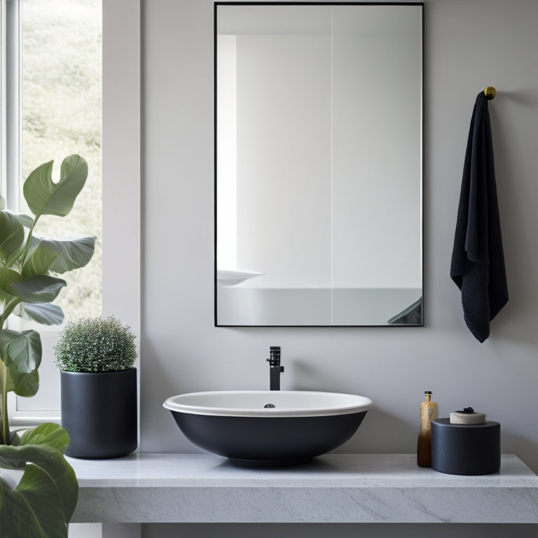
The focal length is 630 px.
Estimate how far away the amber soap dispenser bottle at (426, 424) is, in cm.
196.1
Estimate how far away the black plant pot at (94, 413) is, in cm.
192.5
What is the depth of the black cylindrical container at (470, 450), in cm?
182.3
